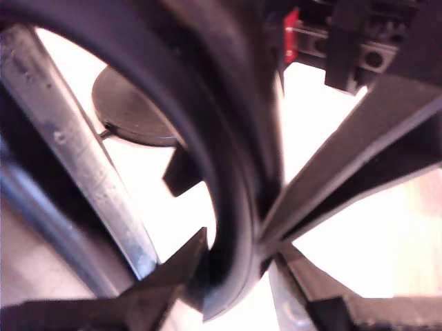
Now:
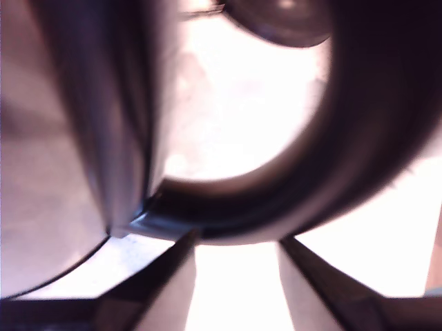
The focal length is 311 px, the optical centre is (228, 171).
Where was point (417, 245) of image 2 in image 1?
[392, 287]
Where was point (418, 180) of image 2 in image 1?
[377, 214]
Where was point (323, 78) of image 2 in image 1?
hidden
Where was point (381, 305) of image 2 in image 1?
on the gripper
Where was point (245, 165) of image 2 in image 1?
hidden
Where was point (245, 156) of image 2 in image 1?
hidden
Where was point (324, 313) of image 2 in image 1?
on the gripper
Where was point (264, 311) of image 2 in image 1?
out of view
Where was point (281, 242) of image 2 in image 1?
on the gripper
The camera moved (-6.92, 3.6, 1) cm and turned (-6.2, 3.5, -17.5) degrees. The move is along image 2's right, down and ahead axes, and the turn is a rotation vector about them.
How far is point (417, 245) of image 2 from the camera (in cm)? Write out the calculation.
Match in image 1: (392, 287)
Lens distortion: small
Corrected for the turn = (392, 287) rotated by (6.2, -3.5, 17.5) degrees = (328, 286)
Parallax in x = 328 - 417 = -89 px
Pixels from centre = 328 - 228 = 100 px
Depth = (focal length × move right - pixels from centre × move ahead) / parallax = (311 × (-6.92) - 100 × 1) / (-89) = (-2152.12 - 100) / (-89) = -2252.12 / (-89) = 25.3 cm
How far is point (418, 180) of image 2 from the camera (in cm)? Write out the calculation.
Match in image 1: (377, 214)
Lens distortion: small
Corrected for the turn = (377, 214) rotated by (6.2, -3.5, 17.5) degrees = (339, 218)
Parallax in x = 339 - 418 = -79 px
Pixels from centre = 339 - 228 = 111 px
Depth = (focal length × move right - pixels from centre × move ahead) / parallax = (311 × (-6.92) - 111 × 1) / (-79) = (-2152.12 - 111) / (-79) = -2263.12 / (-79) = 28.6 cm
